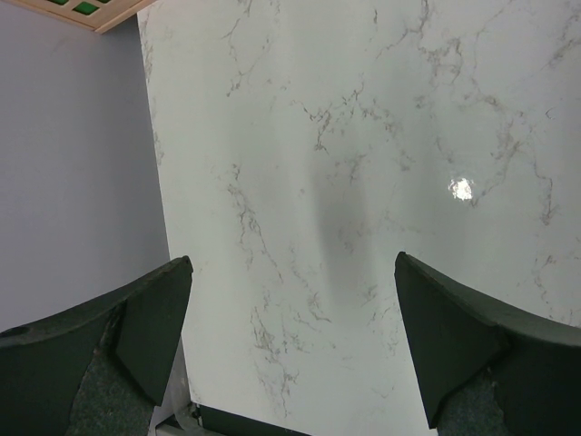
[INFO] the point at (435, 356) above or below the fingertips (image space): Below
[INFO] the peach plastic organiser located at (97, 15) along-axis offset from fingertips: 10.0in
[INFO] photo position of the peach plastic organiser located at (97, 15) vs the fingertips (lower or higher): Higher
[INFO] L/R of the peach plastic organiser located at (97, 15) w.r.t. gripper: Left
